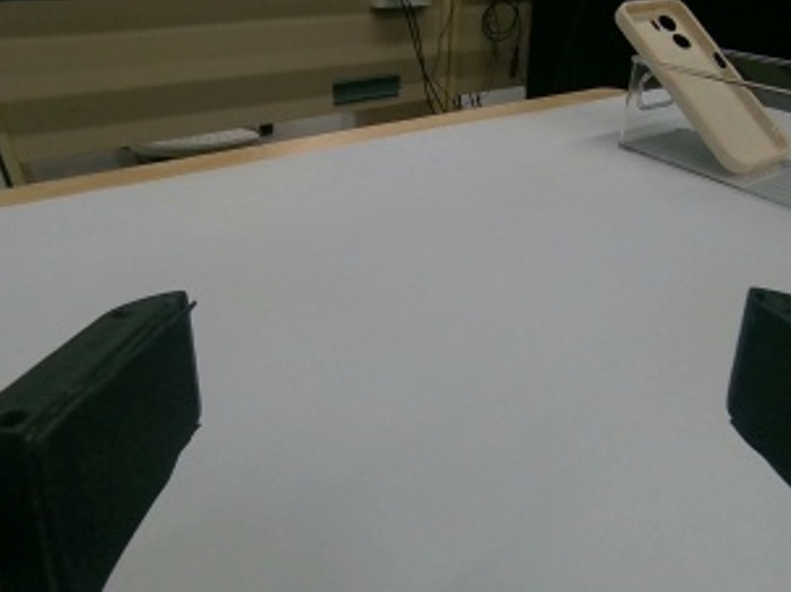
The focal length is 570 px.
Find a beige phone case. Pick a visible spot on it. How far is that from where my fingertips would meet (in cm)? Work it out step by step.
Where the fingertips would meet: pixel (449, 315), depth ≈ 11.4 cm
Beige phone case: pixel (700, 79), depth ≈ 46.0 cm
Forward = object depth - fingertip depth = 46.0 - 11.4 = 34.6 cm
Right of the fingertips ≈ 23.4 cm
Down from the fingertips ≈ -16.9 cm
Distance = √(forward² + right² + down²) = √(34.6² + 23.4² + (-16.9)²) = 45.1 cm
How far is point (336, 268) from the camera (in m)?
0.31
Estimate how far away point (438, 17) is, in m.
1.60
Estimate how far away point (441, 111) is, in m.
1.77
